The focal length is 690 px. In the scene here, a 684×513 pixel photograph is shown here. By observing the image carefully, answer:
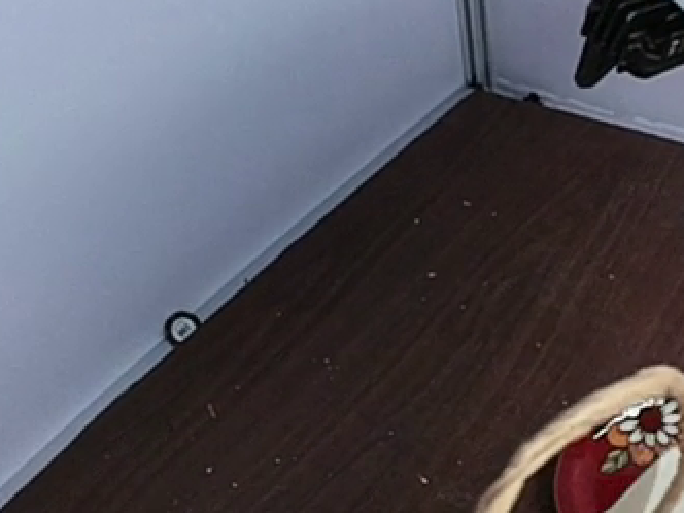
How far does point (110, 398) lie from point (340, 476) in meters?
0.26

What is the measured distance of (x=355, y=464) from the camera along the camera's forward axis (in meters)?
0.53

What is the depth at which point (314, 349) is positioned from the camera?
0.63 metres

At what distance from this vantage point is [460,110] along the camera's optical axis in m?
0.89

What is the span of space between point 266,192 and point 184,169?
0.12m

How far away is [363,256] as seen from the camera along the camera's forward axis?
0.71m

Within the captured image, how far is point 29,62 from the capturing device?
50.7 centimetres

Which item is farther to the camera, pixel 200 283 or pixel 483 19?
pixel 483 19

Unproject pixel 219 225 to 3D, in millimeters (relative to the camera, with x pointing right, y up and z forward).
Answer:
(-128, 31, 715)

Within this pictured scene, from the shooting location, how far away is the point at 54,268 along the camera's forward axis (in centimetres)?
58.5

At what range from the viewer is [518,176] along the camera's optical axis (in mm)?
761

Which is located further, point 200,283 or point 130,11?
point 200,283

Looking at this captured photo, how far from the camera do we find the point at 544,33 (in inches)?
34.01

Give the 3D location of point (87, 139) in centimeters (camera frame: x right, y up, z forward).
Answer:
(-22.2, 9.7, 57.0)

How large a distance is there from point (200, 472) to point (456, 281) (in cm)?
29.6

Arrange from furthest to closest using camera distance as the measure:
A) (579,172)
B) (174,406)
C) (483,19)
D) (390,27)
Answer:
(483,19)
(390,27)
(579,172)
(174,406)

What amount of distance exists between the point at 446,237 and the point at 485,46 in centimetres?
37.1

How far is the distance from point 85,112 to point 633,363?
509mm

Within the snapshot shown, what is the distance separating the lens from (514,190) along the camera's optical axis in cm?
74.2

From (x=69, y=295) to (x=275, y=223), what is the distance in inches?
9.98

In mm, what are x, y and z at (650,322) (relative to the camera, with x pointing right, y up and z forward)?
(269, -61, 566)

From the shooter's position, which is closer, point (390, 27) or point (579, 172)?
point (579, 172)

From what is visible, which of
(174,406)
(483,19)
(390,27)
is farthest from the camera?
(483,19)
